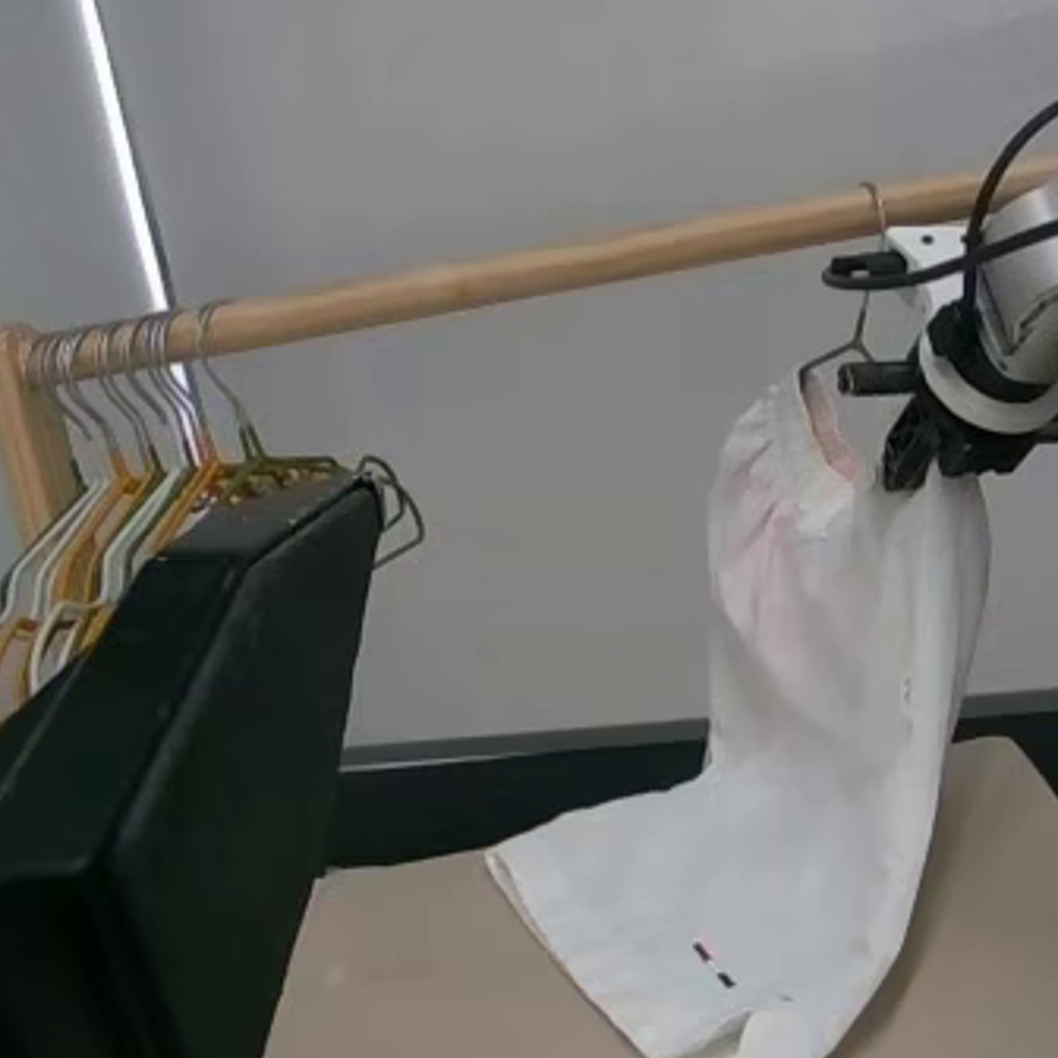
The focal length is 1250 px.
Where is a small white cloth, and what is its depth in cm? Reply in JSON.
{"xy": [725, 911], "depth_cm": 55.6}
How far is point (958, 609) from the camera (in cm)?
57.1
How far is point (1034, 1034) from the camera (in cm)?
43.6
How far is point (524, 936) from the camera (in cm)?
57.4
